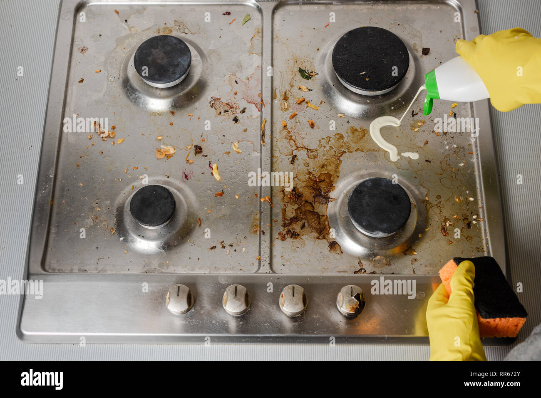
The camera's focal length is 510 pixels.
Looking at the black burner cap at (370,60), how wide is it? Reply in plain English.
3.8 inches, roughly.

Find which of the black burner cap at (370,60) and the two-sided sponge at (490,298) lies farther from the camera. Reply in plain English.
The black burner cap.

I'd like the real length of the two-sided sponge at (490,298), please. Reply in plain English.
It comes to about 4.2 inches.

